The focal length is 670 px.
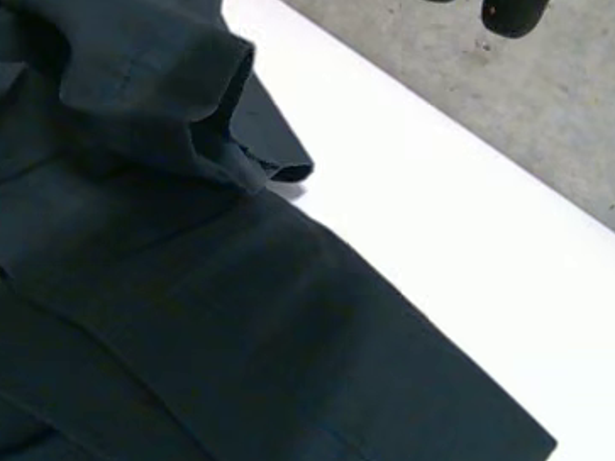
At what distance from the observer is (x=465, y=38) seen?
0.671 metres

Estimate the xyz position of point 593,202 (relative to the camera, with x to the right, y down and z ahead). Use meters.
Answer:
(0.276, -0.028, 0.679)

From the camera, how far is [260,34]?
0.630m

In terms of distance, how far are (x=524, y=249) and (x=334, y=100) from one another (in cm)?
20.2

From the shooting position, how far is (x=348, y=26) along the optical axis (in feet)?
2.323

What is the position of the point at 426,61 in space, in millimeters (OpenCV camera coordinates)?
(121, -174, 693)

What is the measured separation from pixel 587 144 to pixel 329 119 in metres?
0.265

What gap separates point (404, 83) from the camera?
70.6 cm

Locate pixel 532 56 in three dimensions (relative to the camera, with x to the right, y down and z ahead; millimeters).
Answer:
(215, -167, 654)

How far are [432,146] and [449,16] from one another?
0.477 feet

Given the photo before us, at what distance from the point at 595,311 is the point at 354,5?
1.237 feet

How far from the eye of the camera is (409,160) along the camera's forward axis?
1.903 ft

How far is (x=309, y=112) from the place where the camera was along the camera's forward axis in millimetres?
560

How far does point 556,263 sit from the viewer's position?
56.6 cm

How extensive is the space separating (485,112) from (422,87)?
0.067 meters

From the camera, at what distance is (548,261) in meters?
0.561

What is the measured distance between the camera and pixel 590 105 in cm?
65.1

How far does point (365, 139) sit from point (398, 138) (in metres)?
0.046
